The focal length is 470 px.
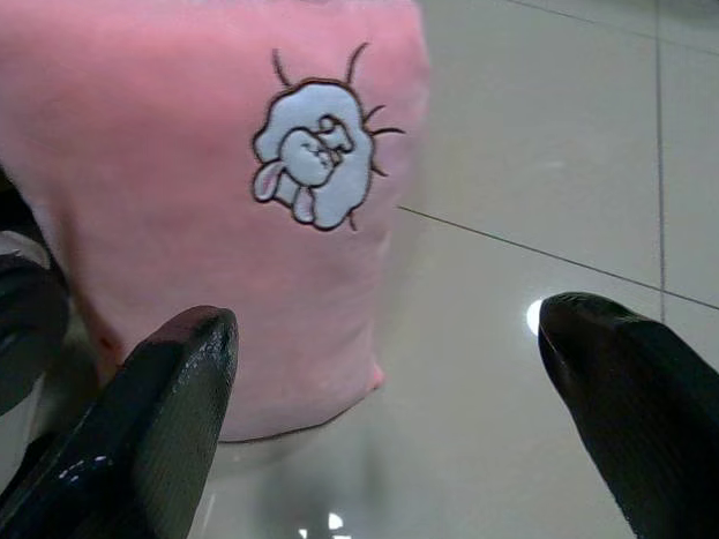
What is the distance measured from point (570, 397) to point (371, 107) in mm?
185

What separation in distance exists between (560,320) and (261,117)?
0.17 metres

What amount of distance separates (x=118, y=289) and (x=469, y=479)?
1.187 feet

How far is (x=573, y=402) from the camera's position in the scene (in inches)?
3.60

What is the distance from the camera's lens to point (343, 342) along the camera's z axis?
371 millimetres

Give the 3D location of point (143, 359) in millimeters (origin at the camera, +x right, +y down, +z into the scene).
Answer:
(-33, 14, 71)

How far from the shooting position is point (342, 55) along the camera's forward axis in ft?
0.72

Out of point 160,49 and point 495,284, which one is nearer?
point 160,49

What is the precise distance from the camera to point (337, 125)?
0.23 m

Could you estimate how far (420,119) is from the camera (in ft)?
0.86

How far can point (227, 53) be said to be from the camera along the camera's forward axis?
0.665ft

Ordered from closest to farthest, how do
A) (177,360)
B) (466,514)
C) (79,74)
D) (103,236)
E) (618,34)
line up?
(177,360) < (79,74) < (103,236) < (466,514) < (618,34)

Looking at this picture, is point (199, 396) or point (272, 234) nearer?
point (199, 396)

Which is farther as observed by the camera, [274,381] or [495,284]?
[495,284]

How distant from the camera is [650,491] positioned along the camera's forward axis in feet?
0.23

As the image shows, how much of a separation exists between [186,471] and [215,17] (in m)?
0.19

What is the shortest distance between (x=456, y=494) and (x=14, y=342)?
1.249ft

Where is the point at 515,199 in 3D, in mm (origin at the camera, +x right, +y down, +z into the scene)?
(213, -96, 642)

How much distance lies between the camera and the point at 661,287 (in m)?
0.59

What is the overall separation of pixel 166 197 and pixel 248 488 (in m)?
0.32

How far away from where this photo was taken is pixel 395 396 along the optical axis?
485 millimetres

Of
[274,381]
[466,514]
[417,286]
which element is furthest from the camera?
[417,286]

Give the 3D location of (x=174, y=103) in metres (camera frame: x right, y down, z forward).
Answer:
(-0.082, -0.073, 0.204)
